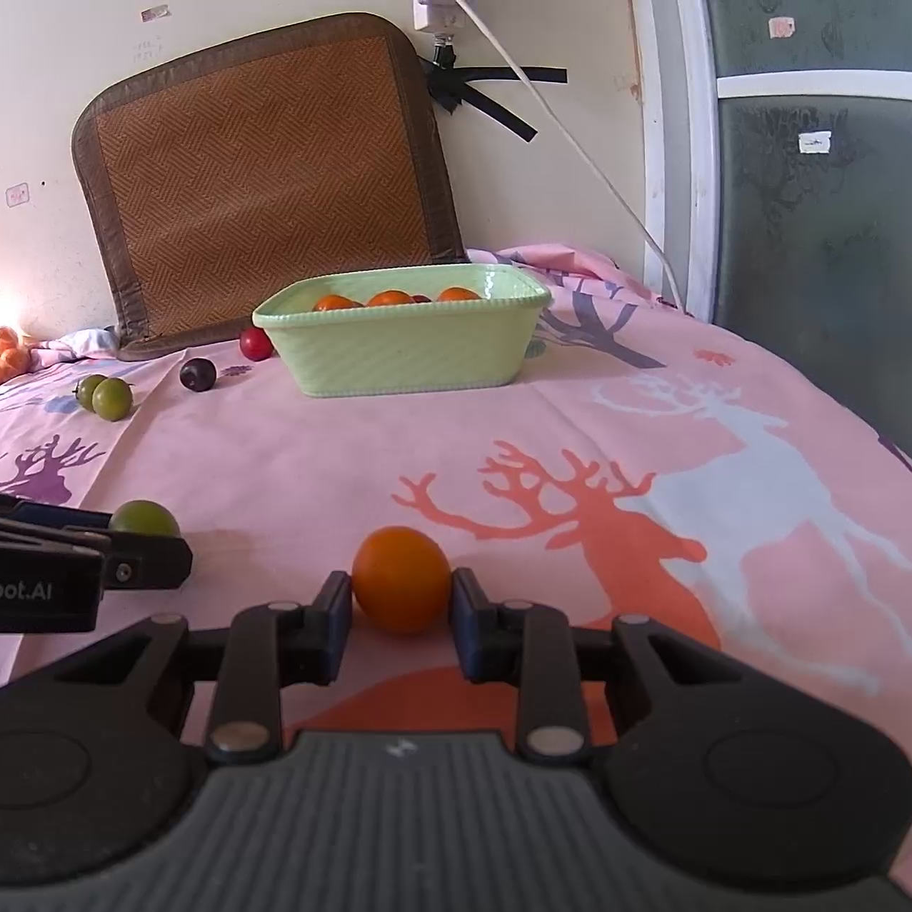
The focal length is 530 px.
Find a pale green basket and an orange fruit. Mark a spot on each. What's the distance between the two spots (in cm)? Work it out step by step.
Pale green basket: pixel (470, 343), depth ≈ 27.5 cm
Orange fruit: pixel (399, 572), depth ≈ 12.7 cm
Offset in the image plane ≈ 9.6 cm
Depth offset = 27.5 - 12.7 = 14.8 cm
Distance = sqrt(offset in the image plane^2 + depth offset^2) = sqrt(9.6^2 + 14.8^2) = 17.6 cm
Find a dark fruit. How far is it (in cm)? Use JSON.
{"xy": [196, 375], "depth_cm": 33.2}
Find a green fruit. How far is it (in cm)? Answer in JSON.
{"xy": [141, 517], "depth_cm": 17.1}
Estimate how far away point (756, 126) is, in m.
0.34
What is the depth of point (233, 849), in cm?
3.8
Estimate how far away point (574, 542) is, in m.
0.18
